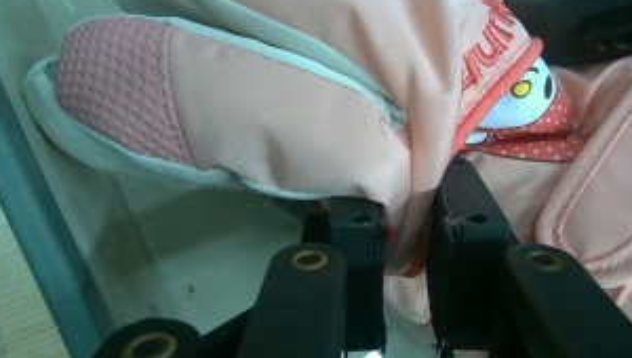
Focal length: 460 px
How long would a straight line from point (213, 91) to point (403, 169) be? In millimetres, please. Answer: 34 mm
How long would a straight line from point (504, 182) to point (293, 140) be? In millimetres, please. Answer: 43 mm
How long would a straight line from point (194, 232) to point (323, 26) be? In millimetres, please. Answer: 106 mm
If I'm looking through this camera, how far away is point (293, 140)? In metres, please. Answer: 0.075 m
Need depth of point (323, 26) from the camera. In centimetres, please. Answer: 7.1 cm
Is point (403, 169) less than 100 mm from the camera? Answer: Yes
